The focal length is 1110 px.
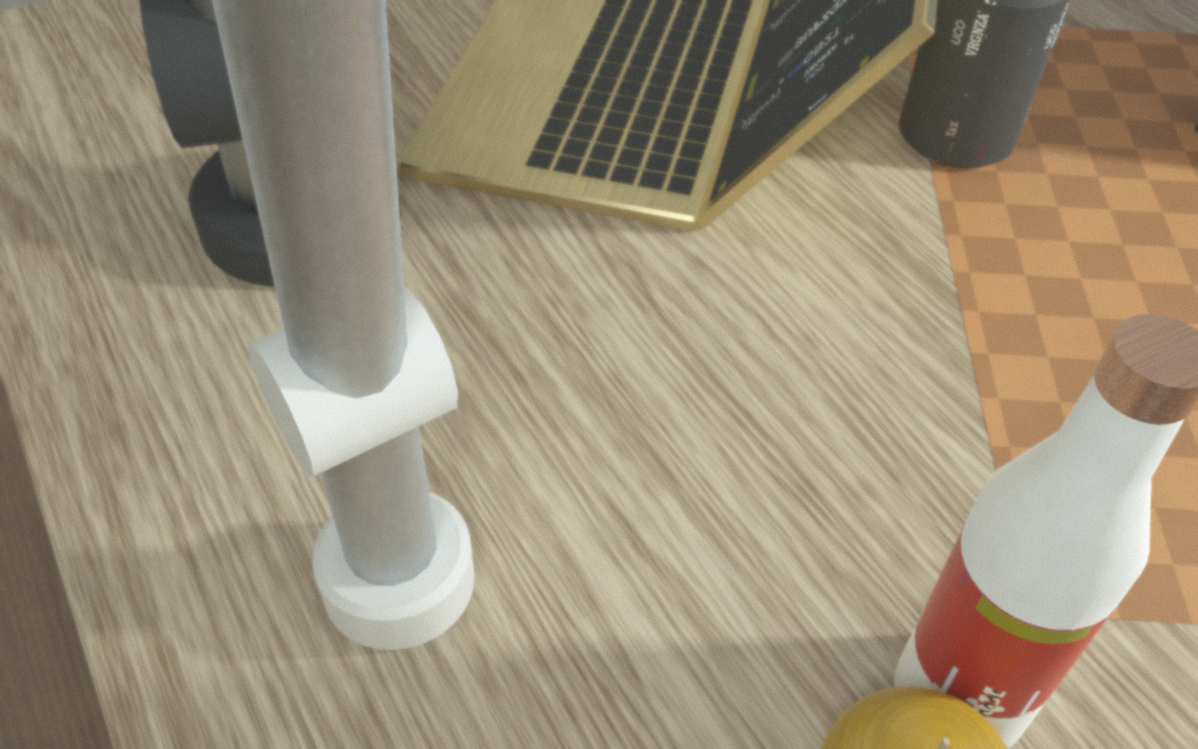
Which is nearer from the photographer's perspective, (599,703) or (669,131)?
(599,703)

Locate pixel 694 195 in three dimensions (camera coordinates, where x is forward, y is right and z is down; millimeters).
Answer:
(714, 62, -115)

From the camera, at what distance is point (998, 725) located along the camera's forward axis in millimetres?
460

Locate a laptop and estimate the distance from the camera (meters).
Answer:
[652,98], 0.781 meters

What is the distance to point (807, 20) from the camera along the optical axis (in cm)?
74.1

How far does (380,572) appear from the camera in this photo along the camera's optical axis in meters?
0.488

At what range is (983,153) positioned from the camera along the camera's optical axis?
74.0 cm

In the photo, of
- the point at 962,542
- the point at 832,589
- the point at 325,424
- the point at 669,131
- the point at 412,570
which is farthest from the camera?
the point at 669,131

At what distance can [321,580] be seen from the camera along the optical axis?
49.9 centimetres

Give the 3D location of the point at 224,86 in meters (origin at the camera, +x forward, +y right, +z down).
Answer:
(0.573, -0.193, -0.149)

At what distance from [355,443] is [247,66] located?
164 mm

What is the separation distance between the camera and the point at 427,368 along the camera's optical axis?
40.6 centimetres

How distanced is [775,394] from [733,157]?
0.172 meters

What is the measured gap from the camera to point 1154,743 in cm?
49.1

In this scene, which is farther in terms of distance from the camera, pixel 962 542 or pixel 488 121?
pixel 488 121

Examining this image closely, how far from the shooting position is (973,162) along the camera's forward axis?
0.745 meters

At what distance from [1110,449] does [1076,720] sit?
0.677 ft

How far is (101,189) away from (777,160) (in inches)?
17.15
